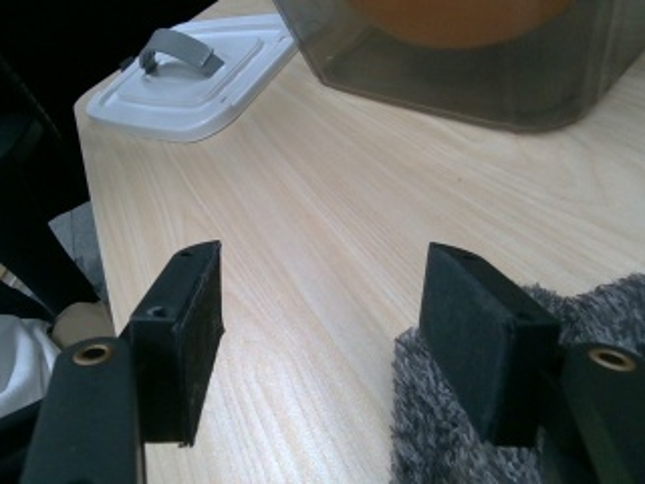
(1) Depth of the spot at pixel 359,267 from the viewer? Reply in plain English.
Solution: Roughly 21.9 cm from the viewpoint.
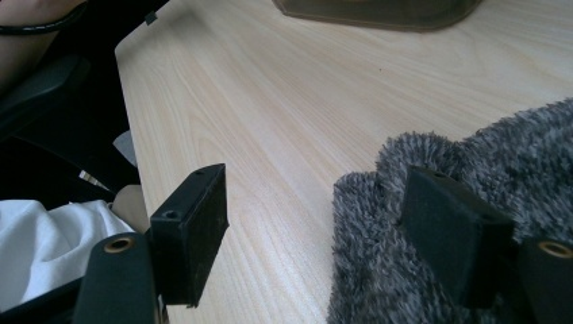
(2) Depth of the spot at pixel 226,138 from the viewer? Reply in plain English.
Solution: Roughly 24.1 cm from the viewpoint.
